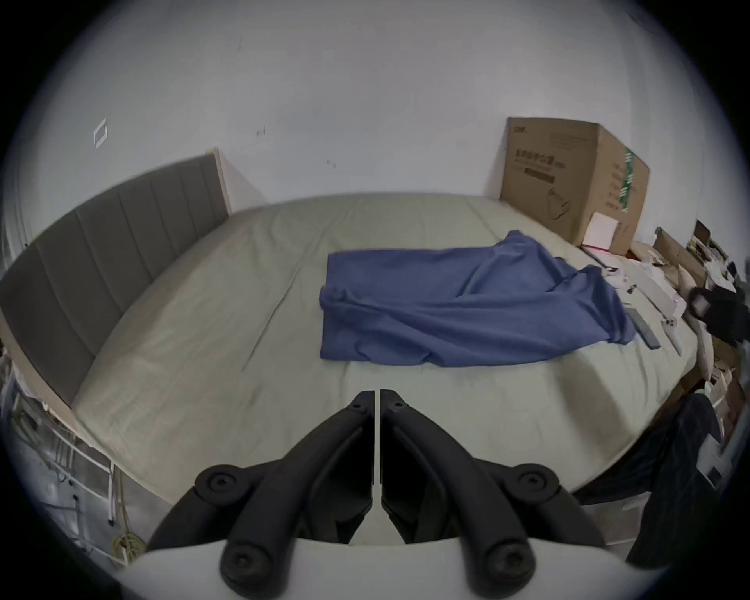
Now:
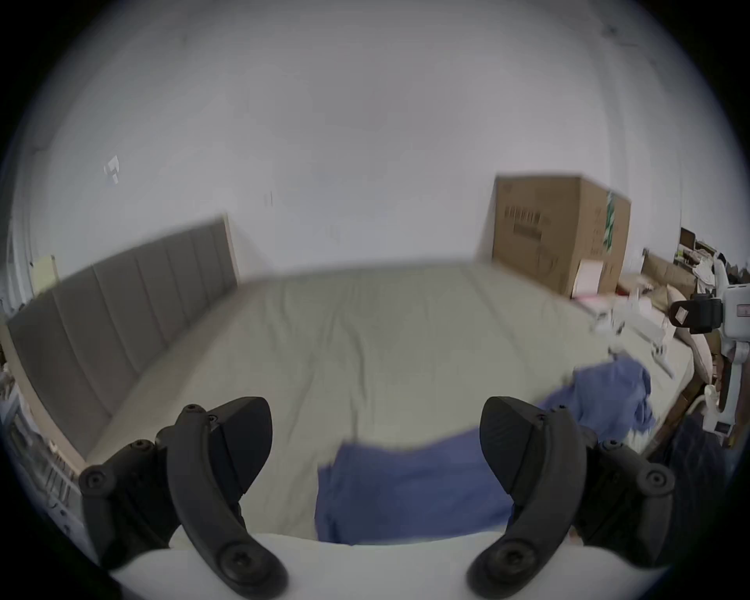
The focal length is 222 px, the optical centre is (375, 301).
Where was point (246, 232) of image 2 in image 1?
[238, 163]
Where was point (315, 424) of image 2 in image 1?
[286, 339]
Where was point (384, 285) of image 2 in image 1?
[381, 209]
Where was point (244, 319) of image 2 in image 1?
[230, 244]
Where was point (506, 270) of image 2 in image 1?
[514, 211]
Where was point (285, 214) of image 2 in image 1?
[279, 142]
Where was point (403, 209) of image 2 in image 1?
[406, 138]
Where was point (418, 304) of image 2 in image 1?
[417, 226]
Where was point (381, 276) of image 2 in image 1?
[378, 202]
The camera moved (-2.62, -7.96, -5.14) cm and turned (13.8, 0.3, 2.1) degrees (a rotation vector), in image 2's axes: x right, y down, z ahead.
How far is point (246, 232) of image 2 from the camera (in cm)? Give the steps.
In image 1: (238, 163)
Lens distortion: too large to triangulate
Depth ~ 103.5 cm
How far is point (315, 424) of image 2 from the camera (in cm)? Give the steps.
In image 1: (286, 339)
Lens distortion: too large to triangulate
Depth ~ 33.3 cm
